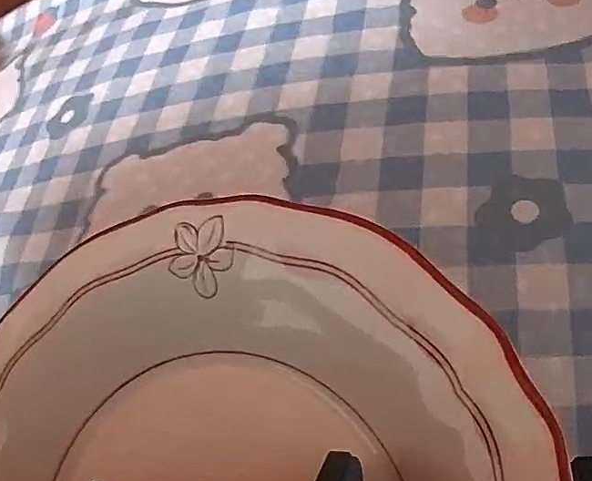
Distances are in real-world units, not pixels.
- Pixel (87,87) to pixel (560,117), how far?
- 230mm
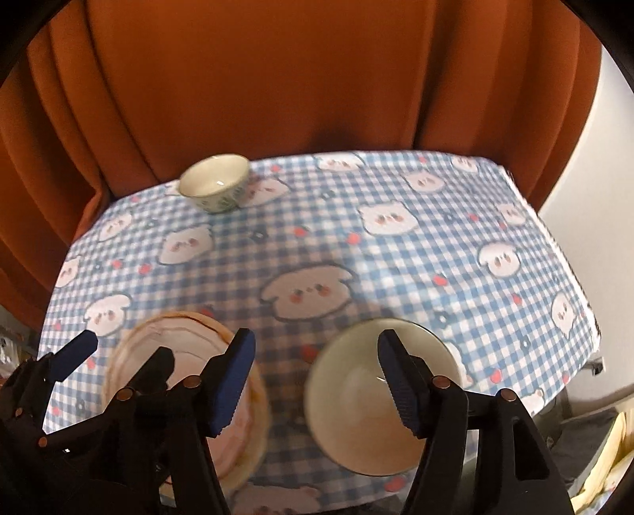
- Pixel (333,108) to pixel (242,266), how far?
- 345mm
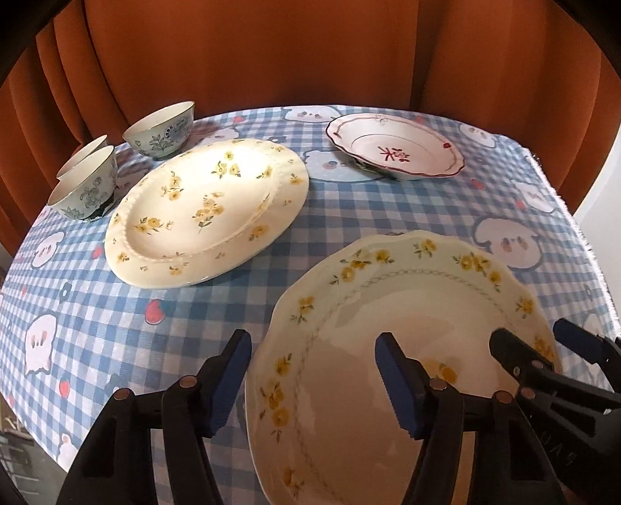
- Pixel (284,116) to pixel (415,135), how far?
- 222mm
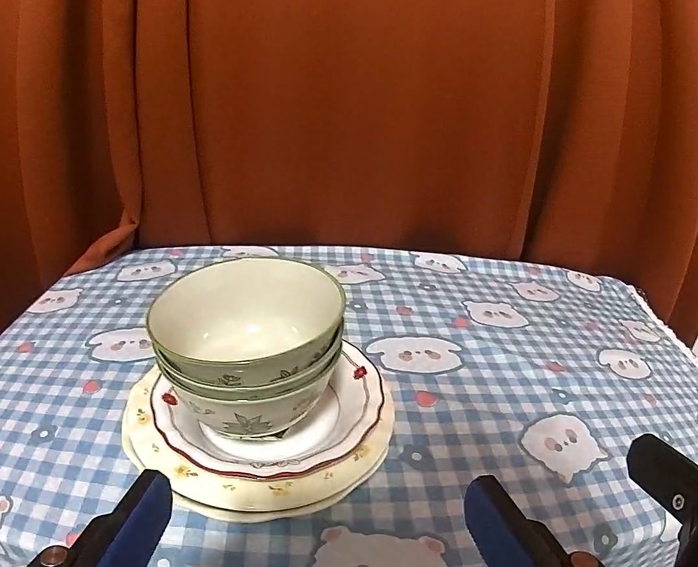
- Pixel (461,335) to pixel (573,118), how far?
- 520mm
